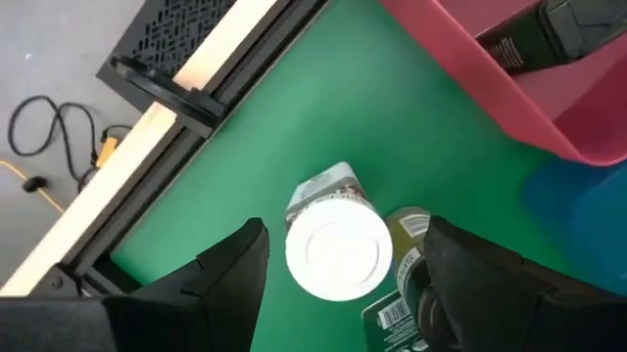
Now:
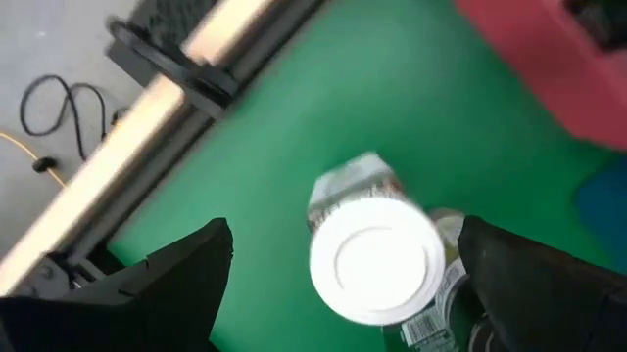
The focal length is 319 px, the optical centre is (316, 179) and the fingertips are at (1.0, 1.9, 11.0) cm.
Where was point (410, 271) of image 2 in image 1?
[365, 256]
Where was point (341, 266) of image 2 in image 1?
[310, 252]
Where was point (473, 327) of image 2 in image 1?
[422, 295]
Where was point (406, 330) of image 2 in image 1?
[382, 316]
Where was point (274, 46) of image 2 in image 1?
[256, 72]
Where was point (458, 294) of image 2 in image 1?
[412, 275]
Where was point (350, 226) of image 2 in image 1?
[317, 222]
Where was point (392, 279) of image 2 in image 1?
[351, 263]
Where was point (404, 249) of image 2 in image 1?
[360, 239]
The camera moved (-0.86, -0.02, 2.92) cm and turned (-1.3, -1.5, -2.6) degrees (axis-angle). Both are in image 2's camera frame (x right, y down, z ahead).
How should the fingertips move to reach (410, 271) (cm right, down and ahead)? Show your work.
In image 1: (365, 256)
Lens distortion: small
With the camera's turn undone = (365, 256) rotated by (1.3, 1.5, 2.6) degrees = (370, 251)
Shift in x = 370 − 410 = -40 px
Pixels from centre = 370 − 316 = 54 px
Depth = (focal length × move right − pixels from centre × move ahead) ÷ shift = (319 × (-0.86) − 54 × 2.92) ÷ (-40) = (-274.34 − 157.68) ÷ (-40) = -432.02 ÷ (-40) = 10.8 cm
Right of the camera = (x − centre x) × depth ÷ focal length = (410 − 316) × 10.8 ÷ 319 = 3.2 cm
Down from the camera = (y − centre y) × depth ÷ focal length = (271 − 179) × 10.8 ÷ 319 = 3.1 cm
From the fingertips = (right, down, depth) − fingertips = (3.2, 3.1, 10.8) − (1.0, 1.9, 11.0) = (2.2, 1.2, -0.2) cm
Between the fingers? maybe
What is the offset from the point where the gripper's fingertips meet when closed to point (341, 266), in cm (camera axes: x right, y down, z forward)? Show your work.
In image 1: (310, 252)
Lens distortion: small
With the camera's turn undone = (310, 252) rotated by (1.3, 1.5, 2.6) degrees = (315, 244)
Shift in x = 315 − 341 = -26 px
Pixels from centre = 315 − 316 = -1 px
Depth = (focal length × move right − pixels from centre × move ahead) ÷ shift = (319 × (-0.86) − (-1) × 2.92) ÷ (-26) = (-274.34 − (-2.92)) ÷ (-26) = -271.42 ÷ (-26) = 10.4 cm
Right of the camera = (x − centre x) × depth ÷ focal length = (341 − 316) × 10.4 ÷ 319 = 0.8 cm
Down from the camera = (y − centre y) × depth ÷ focal length = (266 − 179) × 10.4 ÷ 319 = 2.8 cm
From the fingertips = (right, down, depth) − fingertips = (0.8, 2.8, 10.4) − (1.0, 1.9, 11.0) = (-0.2, 0.9, -0.6) cm
Between the fingers? yes
